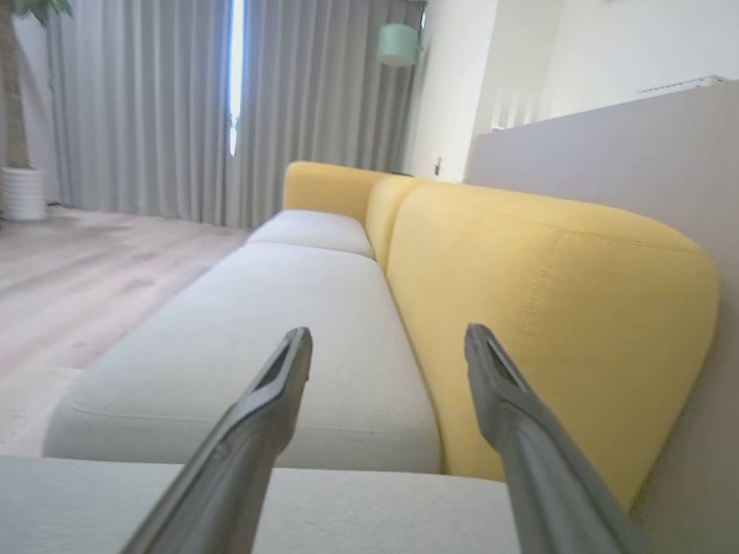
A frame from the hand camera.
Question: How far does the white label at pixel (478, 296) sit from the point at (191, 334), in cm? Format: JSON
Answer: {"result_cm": null}

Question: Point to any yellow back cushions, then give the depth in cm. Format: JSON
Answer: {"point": [545, 308], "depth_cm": 45.0}

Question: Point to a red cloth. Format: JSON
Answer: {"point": null}

